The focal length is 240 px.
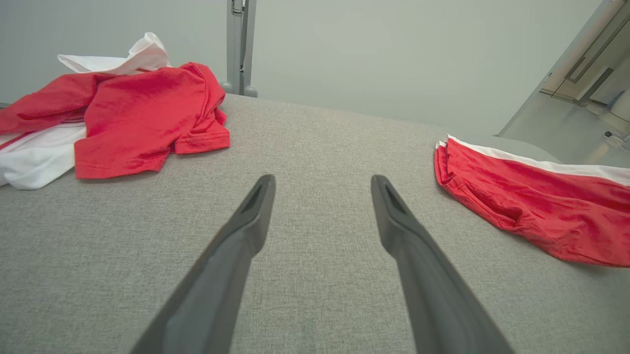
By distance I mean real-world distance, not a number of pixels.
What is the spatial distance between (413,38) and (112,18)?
2.425 ft

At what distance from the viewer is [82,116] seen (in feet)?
0.79

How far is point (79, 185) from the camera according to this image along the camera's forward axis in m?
0.20

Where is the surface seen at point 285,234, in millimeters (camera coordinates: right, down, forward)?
(-26, 57, 212)

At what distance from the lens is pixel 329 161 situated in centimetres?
29.8

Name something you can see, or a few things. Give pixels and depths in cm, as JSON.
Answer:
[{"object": "metal post", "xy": [238, 44], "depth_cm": 59.7}, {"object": "pale wall", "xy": [374, 53], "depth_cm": 65.3}]

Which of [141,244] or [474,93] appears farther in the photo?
[474,93]

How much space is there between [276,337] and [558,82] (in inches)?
173.17

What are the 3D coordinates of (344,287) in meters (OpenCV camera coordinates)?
(0.024, 0.095, 0.193)

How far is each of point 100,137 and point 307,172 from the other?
211mm

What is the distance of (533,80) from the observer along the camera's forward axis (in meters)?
0.74

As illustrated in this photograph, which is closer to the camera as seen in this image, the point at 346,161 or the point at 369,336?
the point at 369,336

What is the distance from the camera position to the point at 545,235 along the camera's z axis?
259 mm

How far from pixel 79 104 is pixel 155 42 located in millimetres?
100

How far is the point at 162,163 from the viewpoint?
233 mm

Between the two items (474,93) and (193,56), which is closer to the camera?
(193,56)

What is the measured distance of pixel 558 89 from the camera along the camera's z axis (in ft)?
9.79

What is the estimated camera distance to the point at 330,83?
2.293 feet
